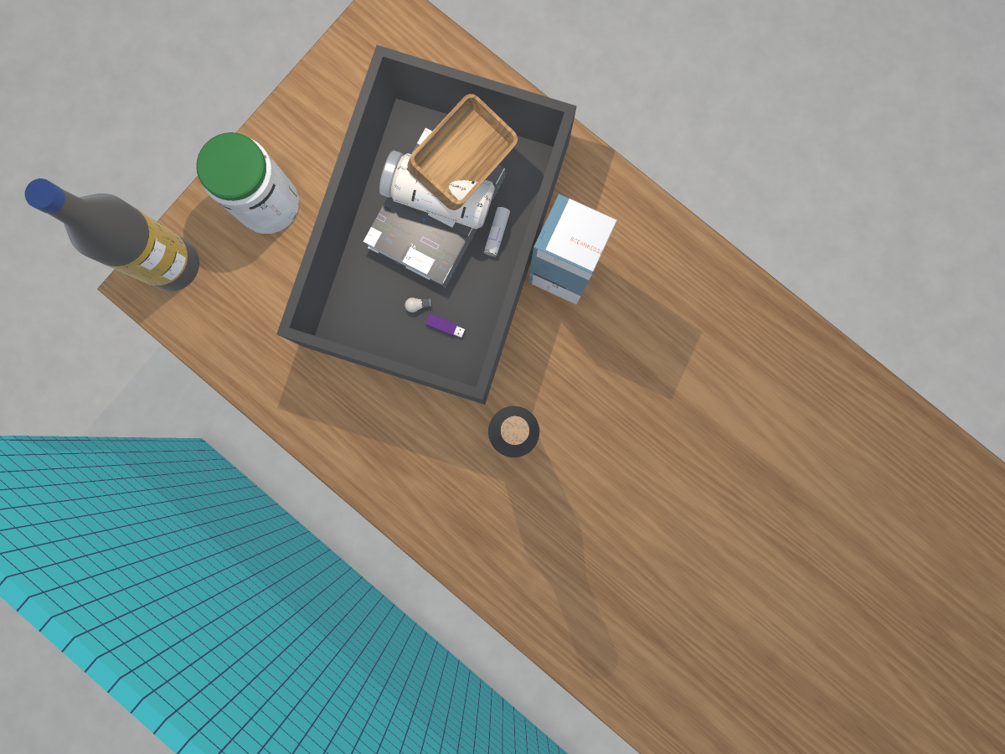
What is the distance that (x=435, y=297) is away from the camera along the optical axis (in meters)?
1.05

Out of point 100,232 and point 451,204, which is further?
point 451,204

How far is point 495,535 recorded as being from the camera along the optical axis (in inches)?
40.40

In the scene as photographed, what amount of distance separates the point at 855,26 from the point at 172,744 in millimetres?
2125

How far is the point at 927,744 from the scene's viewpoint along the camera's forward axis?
39.45 inches

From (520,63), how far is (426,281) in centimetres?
113.6

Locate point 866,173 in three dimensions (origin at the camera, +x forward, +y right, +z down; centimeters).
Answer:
(193.4, 91.0, -51.0)

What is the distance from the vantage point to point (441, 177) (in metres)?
0.96

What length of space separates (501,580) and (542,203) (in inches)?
19.26

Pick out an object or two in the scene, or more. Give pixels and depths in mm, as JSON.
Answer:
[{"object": "box", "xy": [569, 248], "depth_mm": 863}, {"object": "jar", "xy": [247, 183], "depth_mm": 911}]

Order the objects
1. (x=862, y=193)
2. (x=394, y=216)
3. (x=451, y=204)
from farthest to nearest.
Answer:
(x=862, y=193), (x=394, y=216), (x=451, y=204)

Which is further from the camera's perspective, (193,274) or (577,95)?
(577,95)

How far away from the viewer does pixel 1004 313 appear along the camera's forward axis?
6.243 feet

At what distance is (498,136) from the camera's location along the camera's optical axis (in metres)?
0.98

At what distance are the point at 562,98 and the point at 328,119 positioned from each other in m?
1.02

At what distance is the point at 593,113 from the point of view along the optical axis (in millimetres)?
1949

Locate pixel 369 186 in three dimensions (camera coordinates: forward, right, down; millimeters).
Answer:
(1064, -183, -262)

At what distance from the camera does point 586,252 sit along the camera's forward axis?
0.86 meters
